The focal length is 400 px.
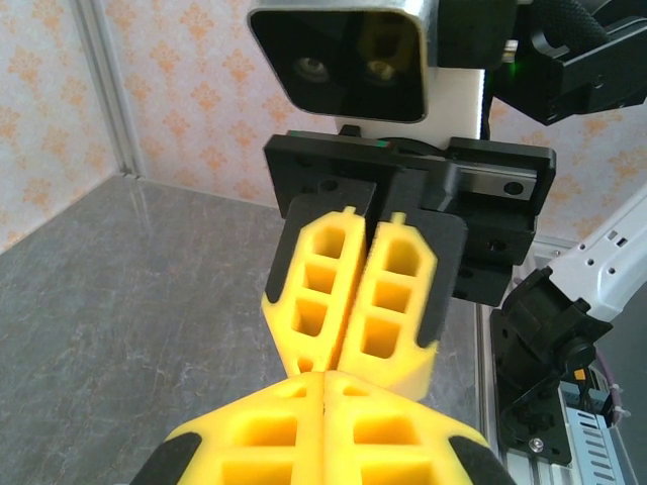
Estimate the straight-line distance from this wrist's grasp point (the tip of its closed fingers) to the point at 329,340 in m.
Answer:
0.022

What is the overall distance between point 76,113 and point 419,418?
0.844m

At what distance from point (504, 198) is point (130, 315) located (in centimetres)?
50.8

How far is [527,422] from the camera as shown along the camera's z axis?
16.67 inches

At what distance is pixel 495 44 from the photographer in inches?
3.68

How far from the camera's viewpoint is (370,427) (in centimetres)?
7.2

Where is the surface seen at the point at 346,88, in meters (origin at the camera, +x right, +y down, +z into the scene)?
(0.008, -0.044, 0.113)

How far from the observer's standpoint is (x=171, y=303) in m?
0.543

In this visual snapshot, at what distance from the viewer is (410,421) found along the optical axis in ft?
0.226

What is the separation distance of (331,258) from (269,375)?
1.247 feet

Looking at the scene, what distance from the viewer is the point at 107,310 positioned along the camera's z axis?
1.731 feet

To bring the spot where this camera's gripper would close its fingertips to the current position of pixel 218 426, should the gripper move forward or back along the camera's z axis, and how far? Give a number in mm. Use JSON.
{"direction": "back", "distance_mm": 28}

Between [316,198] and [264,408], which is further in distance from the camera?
[316,198]

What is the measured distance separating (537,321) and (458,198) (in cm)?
30.4

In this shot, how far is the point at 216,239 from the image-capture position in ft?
2.149

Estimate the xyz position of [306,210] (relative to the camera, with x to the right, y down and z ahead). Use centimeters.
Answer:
(-0.4, -1.1, 13.1)

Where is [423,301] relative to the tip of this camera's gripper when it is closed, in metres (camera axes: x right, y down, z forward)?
(0.028, -0.018, 0.017)

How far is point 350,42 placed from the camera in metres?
0.096

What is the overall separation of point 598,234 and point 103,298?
1.942 feet

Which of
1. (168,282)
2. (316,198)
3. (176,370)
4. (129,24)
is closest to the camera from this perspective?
(316,198)

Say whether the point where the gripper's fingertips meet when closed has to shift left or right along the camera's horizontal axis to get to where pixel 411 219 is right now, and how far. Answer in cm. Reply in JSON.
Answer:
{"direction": "right", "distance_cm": 2.7}

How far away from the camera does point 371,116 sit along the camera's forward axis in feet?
0.401

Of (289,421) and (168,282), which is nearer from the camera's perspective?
(289,421)

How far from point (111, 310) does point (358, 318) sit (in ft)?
1.668

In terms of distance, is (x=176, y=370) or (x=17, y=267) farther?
(x=17, y=267)

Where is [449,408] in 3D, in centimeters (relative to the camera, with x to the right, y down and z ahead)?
(14.7, 18.6, 44.5)

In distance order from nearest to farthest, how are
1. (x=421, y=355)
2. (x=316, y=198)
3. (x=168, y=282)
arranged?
(x=421, y=355)
(x=316, y=198)
(x=168, y=282)
